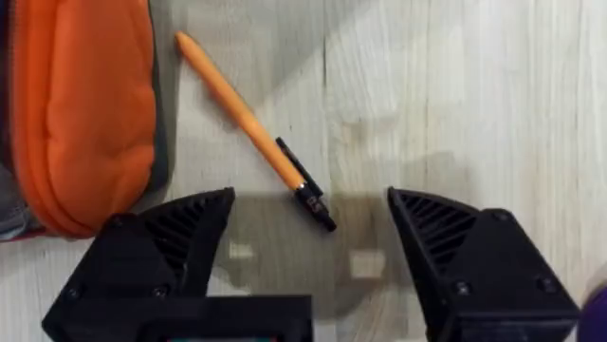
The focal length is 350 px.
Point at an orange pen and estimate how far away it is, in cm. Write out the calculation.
Pixel: (277, 153)
Edges: (178, 32), (335, 226)
Size in the image = √((335 − 178)² + (226 − 32)²) = 250 px
True size ≈ 14.5 cm
Depth = focal length × true size ÷ size in the image = 350 × 14.5 ÷ 250 = 20.3 cm
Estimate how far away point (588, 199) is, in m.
0.234
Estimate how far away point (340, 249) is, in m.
0.215
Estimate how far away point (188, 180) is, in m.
0.206
